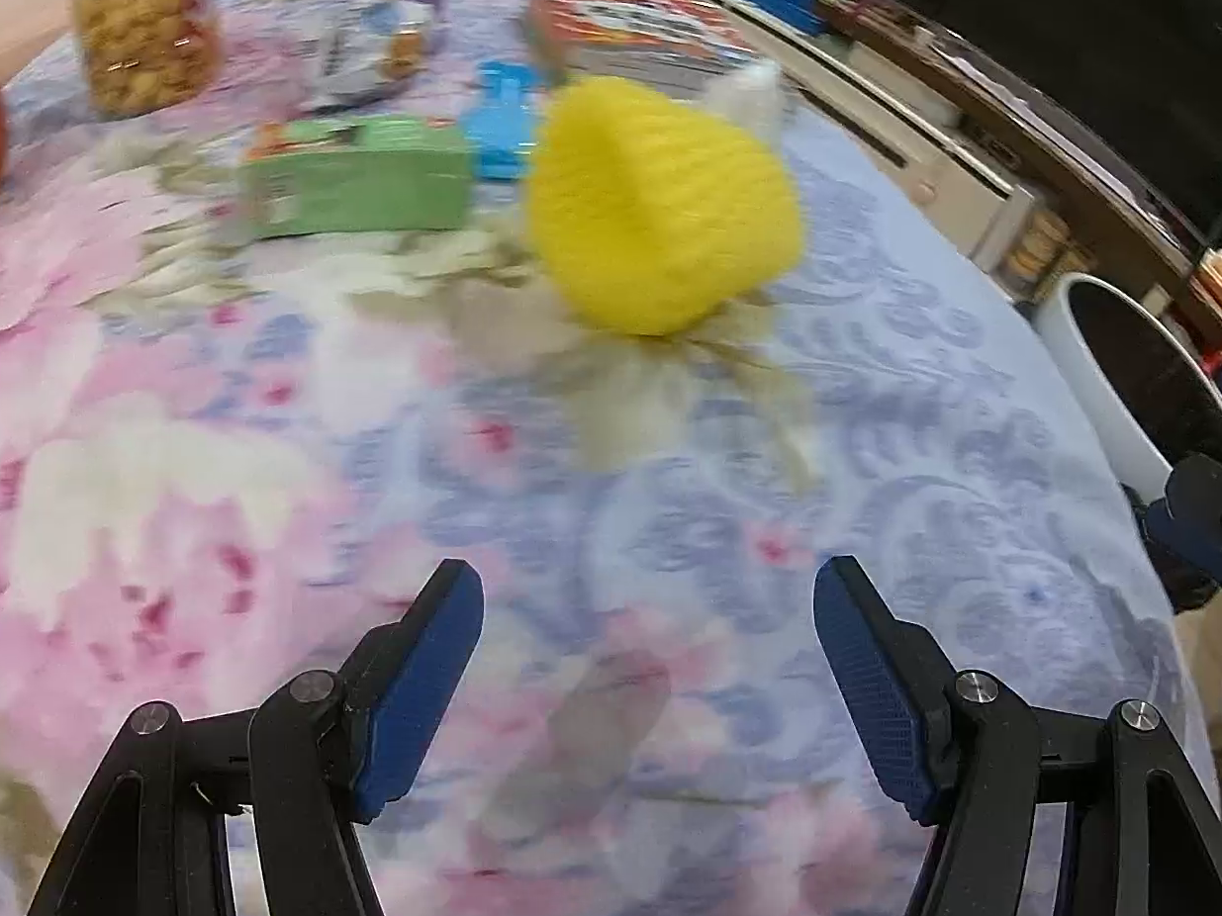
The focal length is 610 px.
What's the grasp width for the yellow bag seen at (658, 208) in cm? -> About 8.6 centimeters.
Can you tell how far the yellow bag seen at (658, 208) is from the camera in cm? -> About 15.1 centimeters.
